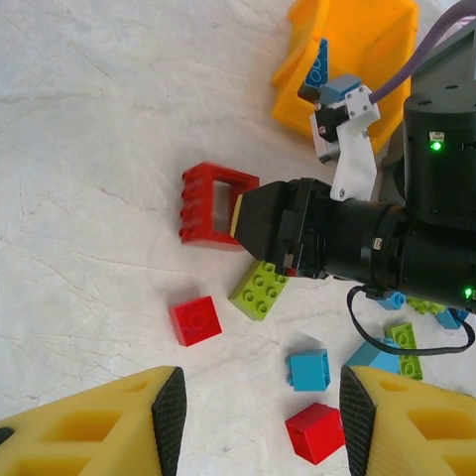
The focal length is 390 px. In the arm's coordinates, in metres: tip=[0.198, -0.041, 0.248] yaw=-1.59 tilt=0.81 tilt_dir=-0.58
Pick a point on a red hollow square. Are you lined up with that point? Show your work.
Red hollow square: at (196, 322)
Spot straight below the gripper: (110, 343)
Gap right in the picture ≈ 0.061 m
Gap up in the picture ≈ 0.015 m
Picture right, in the arm's axes = (cos(yaw), sin(yaw)) = (cos(-1.59), sin(-1.59)) = (-0.019, -1.000)
Picture up, in the arm's axes = (-sin(yaw), cos(yaw)) = (1.000, -0.019)
Move = gap right * picture right + gap up * picture up = 0.061 * (-0.019, -1.000) + 0.015 * (1.000, -0.019) = (0.014, -0.061) m
Goal = tip + move = (0.198, -0.041) + (0.014, -0.061) = (0.212, -0.102) m
Distance to move = sqrt(0.014^2 + (-0.061)^2) = 0.063 m
Lined up (within 0.02 m)? 0.063 >= 0.02, so no
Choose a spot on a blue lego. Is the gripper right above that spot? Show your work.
Blue lego: at (308, 366)
Spot straight below the gripper: (110, 343)
Gap right in the picture ≈ 0.165 m
Gap up in the picture ≈ -0.024 m
Picture right, in the arm's axes = (cos(yaw), sin(yaw)) = (cos(-1.59), sin(-1.59)) = (-0.019, -1.000)
Picture up, in the arm's axes = (-sin(yaw), cos(yaw)) = (1.000, -0.019)
Move = gap right * picture right + gap up * picture up = 0.165 * (-0.019, -1.000) + (-0.024) * (1.000, -0.019) = (-0.027, -0.165) m
Goal = tip + move = (0.198, -0.041) + (-0.027, -0.165) = (0.171, -0.206) m
Distance to move = sqrt((-0.027)^2 + (-0.165)^2) = 0.167 m
Lined up (within 0.02 m)? 0.167 >= 0.02, so no
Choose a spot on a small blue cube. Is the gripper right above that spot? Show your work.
Small blue cube: at (445, 319)
Spot straight below the gripper: (110, 343)
Gap right in the picture ≈ 0.366 m
Gap up in the picture ≈ 0.016 m
Picture right, in the arm's axes = (cos(yaw), sin(yaw)) = (cos(-1.59), sin(-1.59)) = (-0.019, -1.000)
Picture up, in the arm's axes = (-sin(yaw), cos(yaw)) = (1.000, -0.019)
Move = gap right * picture right + gap up * picture up = 0.366 * (-0.019, -1.000) + 0.016 * (1.000, -0.019) = (0.009, -0.366) m
Goal = tip + move = (0.198, -0.041) + (0.009, -0.366) = (0.207, -0.407) m
Distance to move = sqrt(0.009^2 + (-0.366)^2) = 0.366 m
Lined up (within 0.02 m)? 0.366 >= 0.02, so no
